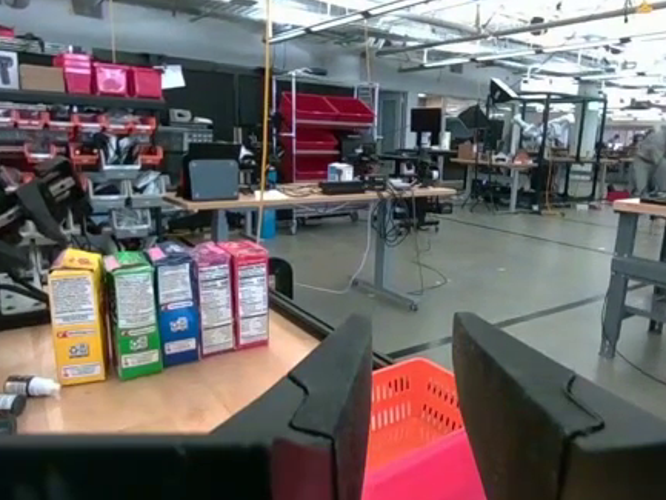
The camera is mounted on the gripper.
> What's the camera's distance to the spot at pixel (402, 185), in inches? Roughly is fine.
121 inches
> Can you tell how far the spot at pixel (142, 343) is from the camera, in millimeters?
529 millimeters
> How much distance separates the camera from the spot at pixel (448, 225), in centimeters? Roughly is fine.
568 centimeters
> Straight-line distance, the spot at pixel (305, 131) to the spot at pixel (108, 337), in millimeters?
4922 millimeters
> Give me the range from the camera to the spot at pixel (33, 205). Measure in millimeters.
515 millimeters
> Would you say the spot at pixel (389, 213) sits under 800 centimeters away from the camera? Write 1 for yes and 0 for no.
1
